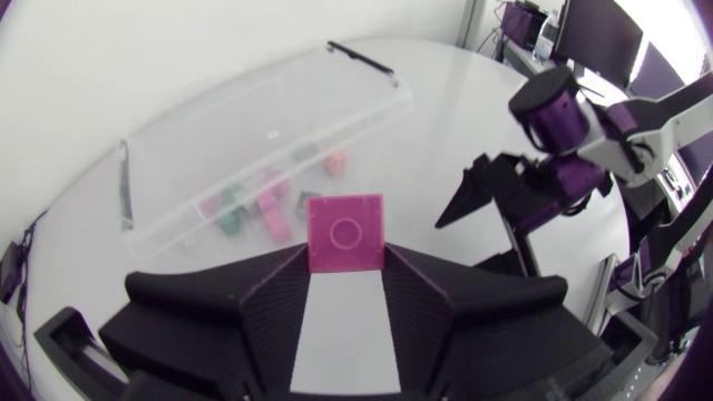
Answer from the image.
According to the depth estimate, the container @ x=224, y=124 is 12 inches from the camera.
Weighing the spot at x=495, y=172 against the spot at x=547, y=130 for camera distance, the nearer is the spot at x=547, y=130.
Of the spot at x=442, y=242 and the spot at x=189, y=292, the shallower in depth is the spot at x=189, y=292.
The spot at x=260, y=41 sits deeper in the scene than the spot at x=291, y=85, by 9 inches.
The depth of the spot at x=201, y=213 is 6 inches.
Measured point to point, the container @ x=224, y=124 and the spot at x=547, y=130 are 14 inches apart.
